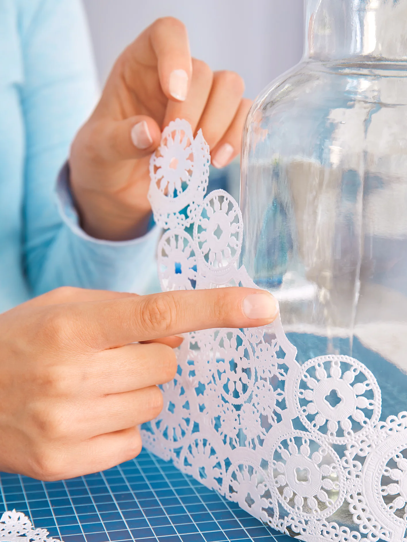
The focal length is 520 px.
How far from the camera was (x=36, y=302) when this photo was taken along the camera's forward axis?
0.40m

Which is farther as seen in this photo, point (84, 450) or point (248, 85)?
point (248, 85)

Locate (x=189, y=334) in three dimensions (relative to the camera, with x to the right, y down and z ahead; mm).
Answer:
(-10, 45, 364)

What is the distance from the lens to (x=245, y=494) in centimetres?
32

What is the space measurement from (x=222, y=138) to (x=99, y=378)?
23cm

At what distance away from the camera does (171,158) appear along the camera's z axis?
0.37 m

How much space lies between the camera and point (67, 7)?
83cm

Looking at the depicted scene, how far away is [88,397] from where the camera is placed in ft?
1.06

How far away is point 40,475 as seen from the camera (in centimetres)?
33

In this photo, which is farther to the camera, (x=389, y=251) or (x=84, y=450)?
(x=84, y=450)

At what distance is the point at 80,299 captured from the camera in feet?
1.31

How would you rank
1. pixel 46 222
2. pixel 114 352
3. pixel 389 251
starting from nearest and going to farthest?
1. pixel 389 251
2. pixel 114 352
3. pixel 46 222

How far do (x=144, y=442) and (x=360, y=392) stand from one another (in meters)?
0.23

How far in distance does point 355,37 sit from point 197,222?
14 cm

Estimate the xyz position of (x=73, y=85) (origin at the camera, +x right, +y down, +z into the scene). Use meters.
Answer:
(-0.20, -0.29, 0.81)

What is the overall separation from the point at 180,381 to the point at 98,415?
7 cm

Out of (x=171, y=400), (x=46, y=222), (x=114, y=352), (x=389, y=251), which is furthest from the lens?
(x=46, y=222)

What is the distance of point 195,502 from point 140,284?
0.54 metres

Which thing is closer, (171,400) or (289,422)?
(289,422)

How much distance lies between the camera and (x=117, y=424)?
34 cm

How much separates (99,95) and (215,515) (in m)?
0.93

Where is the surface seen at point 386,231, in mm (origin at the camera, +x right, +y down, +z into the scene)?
(90, -19, 255)

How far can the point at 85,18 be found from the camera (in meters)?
1.12
